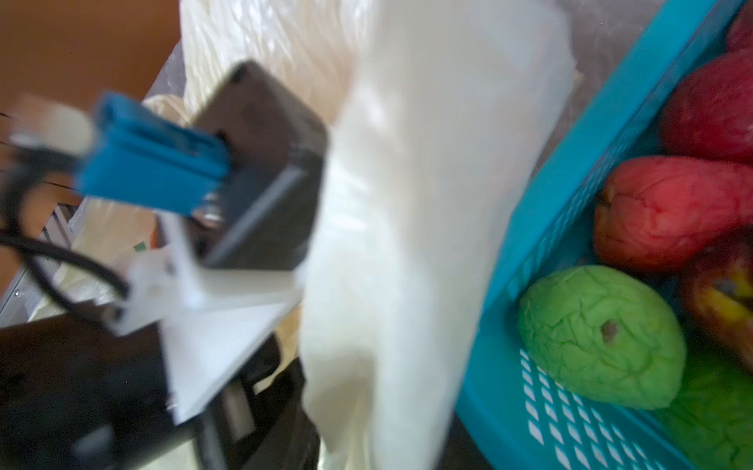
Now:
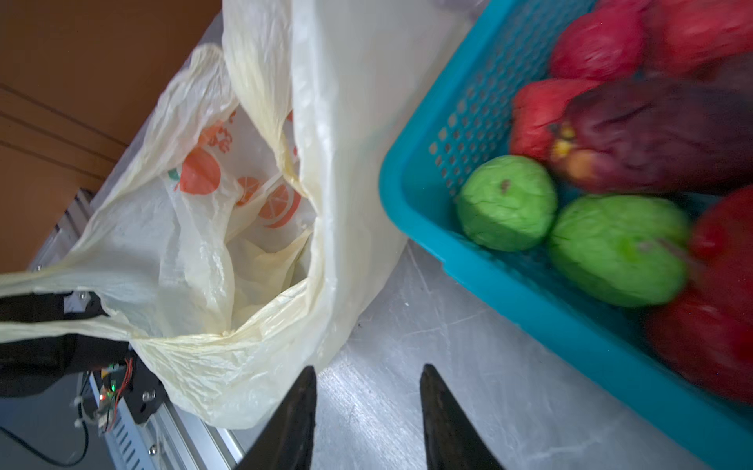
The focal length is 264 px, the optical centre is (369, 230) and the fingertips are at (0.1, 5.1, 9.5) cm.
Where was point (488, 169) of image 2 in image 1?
[578, 292]
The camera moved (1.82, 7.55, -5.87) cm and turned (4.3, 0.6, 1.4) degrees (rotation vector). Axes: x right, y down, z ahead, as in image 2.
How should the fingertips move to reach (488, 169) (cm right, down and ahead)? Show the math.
In image 1: (578, 292)
Lens distortion: small
Without the rotation = (578, 292) rotated by (-4.3, -0.6, -1.4) degrees = (579, 307)
Disparity in y = 307 - 169 = 138 px
Pixels from centre = 307 - 230 = 77 px
Depth = (focal length * move down - pixels from centre * move ahead) / disparity = (264 * 7.55 - 77 * (-5.87)) / 138 = (1993.2 - (-451.99)) / 138 = 2445.19 / 138 = 17.7 cm
Right of the camera ~ 8.0 cm
Down from the camera ~ -3.9 cm
From the fingertips = (right, down, depth) - fingertips = (8.0, -3.9, 17.7) - (0.1, 5.1, 9.5) = (7.9, -9.0, 8.2) cm
Between the fingers? no
